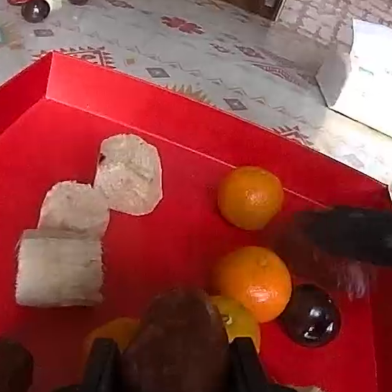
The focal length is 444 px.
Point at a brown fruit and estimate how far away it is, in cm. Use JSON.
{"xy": [175, 369], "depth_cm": 9.9}
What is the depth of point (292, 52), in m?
0.54
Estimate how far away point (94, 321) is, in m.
0.17
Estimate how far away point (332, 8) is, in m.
0.79
